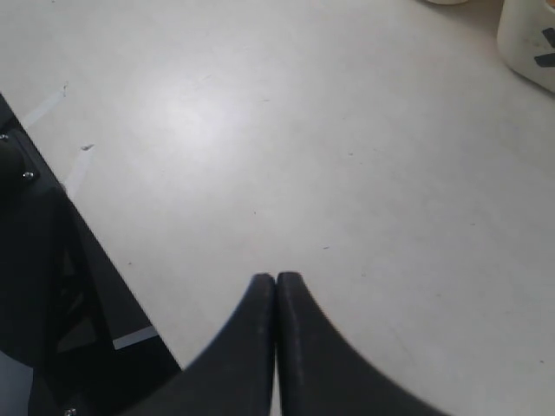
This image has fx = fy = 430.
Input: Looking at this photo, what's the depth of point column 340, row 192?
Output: 40.1 cm.
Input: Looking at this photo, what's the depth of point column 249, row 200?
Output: 42.2 cm.
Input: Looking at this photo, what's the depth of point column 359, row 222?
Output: 38.6 cm.
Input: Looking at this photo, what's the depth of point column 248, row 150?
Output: 44.4 cm.
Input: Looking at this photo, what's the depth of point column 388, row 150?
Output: 40.6 cm.
